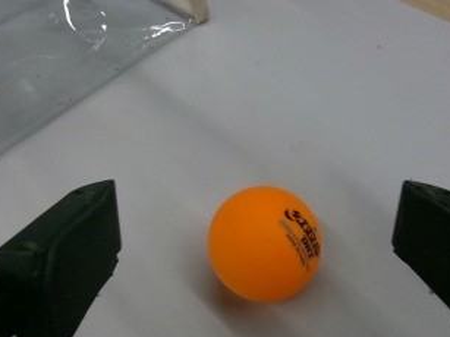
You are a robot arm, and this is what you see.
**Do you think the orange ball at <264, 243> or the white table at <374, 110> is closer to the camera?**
the orange ball

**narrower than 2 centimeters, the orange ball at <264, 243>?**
no

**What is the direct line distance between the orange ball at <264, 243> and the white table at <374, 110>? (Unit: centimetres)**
11.1 centimeters

